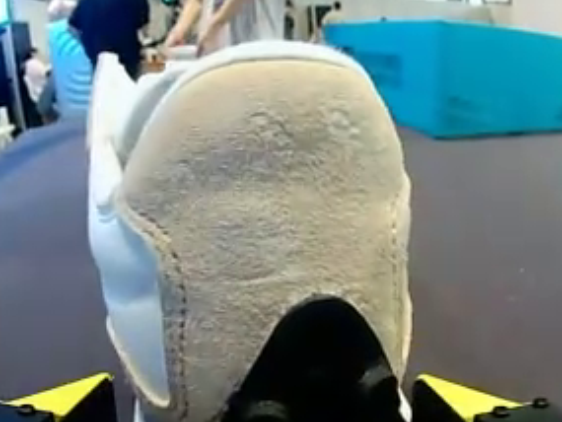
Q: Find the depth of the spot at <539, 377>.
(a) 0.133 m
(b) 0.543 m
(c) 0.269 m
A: (a)
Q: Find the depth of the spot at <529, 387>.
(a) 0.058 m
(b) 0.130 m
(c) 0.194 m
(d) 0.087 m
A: (b)
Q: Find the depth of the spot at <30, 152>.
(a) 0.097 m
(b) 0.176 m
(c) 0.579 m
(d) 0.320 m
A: (c)
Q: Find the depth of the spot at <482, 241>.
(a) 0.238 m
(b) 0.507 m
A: (a)
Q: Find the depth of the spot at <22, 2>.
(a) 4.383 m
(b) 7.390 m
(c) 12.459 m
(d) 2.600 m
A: (a)
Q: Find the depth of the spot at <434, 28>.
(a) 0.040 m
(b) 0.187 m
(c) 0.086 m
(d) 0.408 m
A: (d)
